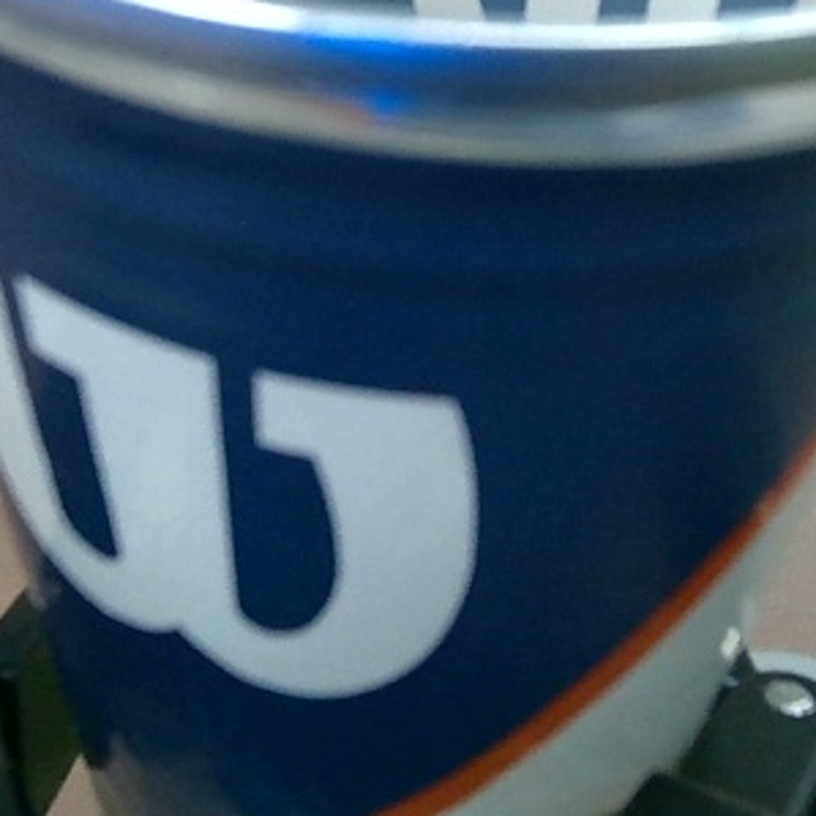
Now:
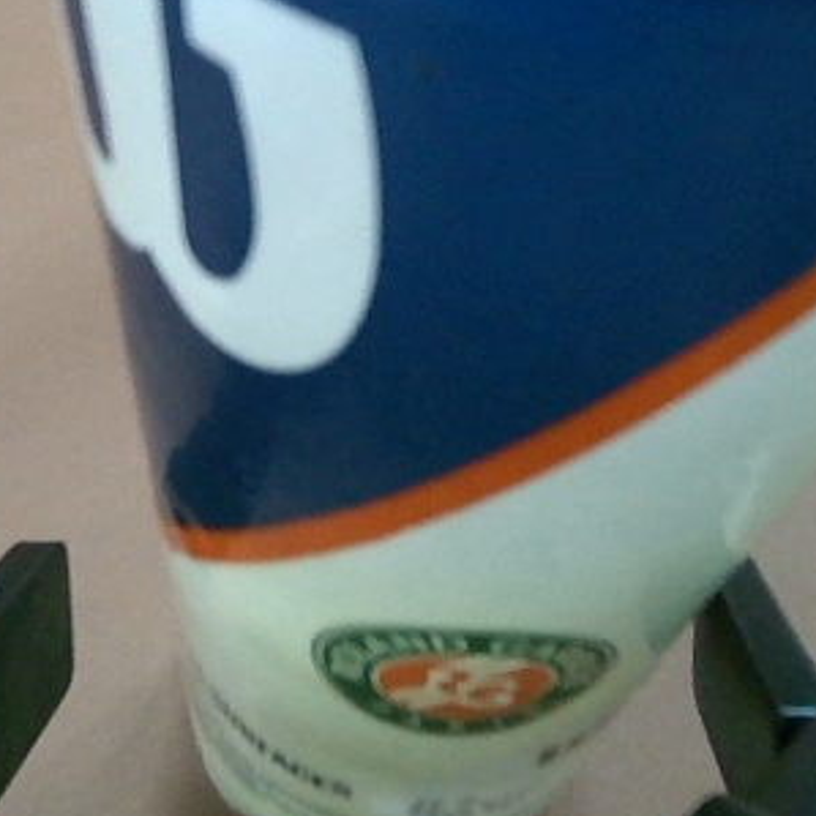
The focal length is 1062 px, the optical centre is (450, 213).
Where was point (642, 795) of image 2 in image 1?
out of view
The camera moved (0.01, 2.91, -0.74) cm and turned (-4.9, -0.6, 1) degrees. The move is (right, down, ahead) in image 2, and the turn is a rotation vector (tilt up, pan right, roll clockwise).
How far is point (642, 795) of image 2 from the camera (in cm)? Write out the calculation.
Same point in image 1: out of view, so can't triangulate
Depth by eye ≈ 20.1 cm
